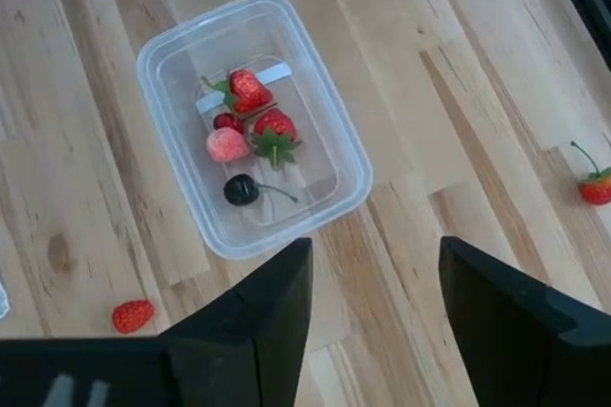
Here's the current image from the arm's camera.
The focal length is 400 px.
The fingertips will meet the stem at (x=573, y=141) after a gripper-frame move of 7.0 inches right, 1.0 inches down and 8.8 inches forward.
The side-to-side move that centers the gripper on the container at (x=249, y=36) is 3.4 inches left.
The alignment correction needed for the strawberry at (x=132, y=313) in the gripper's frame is 6.6 inches left and 5.4 inches down.
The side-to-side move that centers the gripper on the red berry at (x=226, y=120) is 4.0 inches left.
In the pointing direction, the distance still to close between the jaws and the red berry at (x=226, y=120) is 8.5 inches.
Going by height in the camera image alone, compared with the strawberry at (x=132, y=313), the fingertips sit higher.
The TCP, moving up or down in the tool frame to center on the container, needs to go 2.2 inches up.
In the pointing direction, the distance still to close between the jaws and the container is 9.8 inches.
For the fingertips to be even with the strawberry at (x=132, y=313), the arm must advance 5.7 inches.
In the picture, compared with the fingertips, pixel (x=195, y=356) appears lower.
